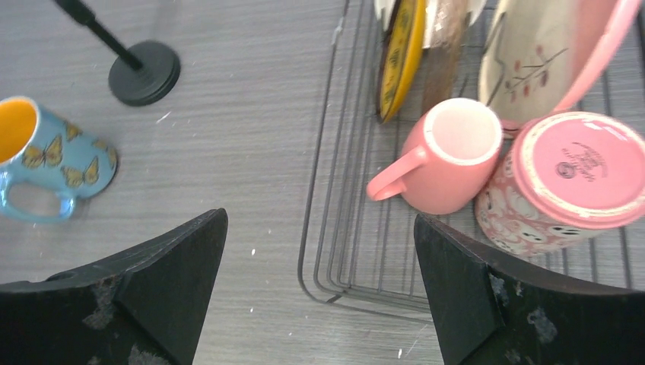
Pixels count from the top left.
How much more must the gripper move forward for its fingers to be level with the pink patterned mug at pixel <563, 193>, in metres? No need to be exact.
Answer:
0.05 m
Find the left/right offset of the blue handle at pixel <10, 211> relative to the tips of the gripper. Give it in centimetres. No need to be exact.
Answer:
33 cm to the left
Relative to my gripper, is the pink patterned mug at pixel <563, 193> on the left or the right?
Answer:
right
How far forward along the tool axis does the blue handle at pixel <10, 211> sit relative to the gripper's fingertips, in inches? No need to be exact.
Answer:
4 in
